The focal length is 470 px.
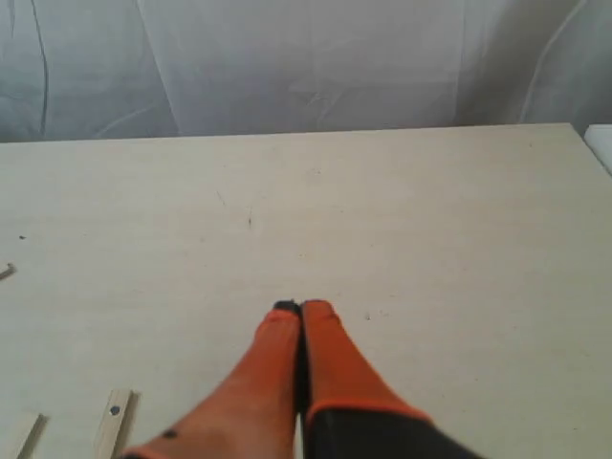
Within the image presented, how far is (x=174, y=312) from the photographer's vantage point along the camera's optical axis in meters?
0.47

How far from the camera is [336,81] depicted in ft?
2.48

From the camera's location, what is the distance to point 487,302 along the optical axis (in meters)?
0.46

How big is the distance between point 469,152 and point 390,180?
0.12 metres

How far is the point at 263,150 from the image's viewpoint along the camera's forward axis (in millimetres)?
662

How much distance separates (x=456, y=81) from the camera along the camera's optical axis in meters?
0.74

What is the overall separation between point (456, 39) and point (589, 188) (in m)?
0.28

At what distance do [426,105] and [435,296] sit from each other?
0.41m

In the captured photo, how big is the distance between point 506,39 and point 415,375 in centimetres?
52.3

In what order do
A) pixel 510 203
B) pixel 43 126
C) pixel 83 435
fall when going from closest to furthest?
pixel 83 435 → pixel 510 203 → pixel 43 126

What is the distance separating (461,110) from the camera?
2.554 feet

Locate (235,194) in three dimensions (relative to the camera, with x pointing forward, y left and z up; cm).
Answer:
(59.5, 8.8, 2.0)

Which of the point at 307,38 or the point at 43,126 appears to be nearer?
the point at 307,38

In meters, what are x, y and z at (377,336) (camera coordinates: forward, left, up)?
(0.439, -0.067, -0.117)

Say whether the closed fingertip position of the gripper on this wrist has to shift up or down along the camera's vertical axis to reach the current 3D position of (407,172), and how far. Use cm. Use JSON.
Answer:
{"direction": "up", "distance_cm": 8.1}

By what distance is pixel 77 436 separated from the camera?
1.264 feet

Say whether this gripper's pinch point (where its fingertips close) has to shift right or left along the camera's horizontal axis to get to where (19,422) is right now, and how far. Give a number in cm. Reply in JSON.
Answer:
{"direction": "left", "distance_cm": 23.7}

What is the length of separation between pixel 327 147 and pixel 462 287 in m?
0.28

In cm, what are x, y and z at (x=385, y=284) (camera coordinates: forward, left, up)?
(48.2, -8.3, -7.6)

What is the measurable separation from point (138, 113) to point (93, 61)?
0.10m

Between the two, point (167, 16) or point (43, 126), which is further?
point (43, 126)

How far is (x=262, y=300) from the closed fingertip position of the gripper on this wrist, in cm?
36.1

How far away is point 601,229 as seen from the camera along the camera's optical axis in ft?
1.72

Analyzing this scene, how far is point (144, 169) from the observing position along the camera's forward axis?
2.101 ft

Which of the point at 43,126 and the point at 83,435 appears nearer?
the point at 83,435

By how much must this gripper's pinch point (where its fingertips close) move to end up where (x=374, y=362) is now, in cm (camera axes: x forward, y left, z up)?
(30.0, -6.2, -10.4)

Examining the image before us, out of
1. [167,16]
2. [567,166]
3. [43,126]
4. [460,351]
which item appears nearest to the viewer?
[460,351]
